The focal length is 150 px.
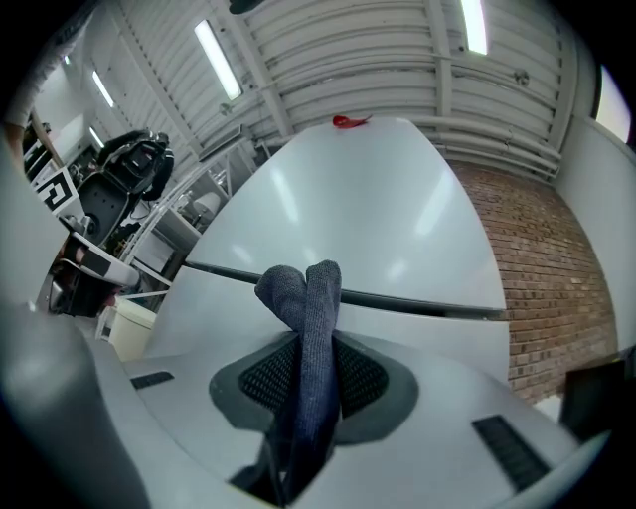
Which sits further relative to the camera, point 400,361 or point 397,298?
point 397,298

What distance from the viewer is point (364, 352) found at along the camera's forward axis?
0.237 feet

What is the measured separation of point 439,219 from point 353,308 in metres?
0.16

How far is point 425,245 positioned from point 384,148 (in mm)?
297

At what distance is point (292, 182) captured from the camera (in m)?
0.30

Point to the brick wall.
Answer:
(552, 267)

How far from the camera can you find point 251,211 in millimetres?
273

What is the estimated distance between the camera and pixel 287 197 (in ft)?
0.86

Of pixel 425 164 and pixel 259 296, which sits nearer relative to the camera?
pixel 259 296

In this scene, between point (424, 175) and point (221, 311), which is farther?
point (424, 175)

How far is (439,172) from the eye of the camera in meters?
0.21

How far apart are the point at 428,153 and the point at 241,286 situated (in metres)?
0.45

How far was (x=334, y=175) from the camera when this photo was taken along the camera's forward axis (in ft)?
0.88

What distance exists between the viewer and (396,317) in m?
0.11

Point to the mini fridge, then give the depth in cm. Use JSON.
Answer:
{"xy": [368, 209], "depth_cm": 19.1}

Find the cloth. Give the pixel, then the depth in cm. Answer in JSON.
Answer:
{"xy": [312, 297], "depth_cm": 10.3}

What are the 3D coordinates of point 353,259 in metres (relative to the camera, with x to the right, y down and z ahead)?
(0.037, 0.002, 0.153)

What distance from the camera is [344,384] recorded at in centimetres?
7.9

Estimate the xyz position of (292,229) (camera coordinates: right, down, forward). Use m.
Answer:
(-0.035, -0.040, 0.205)
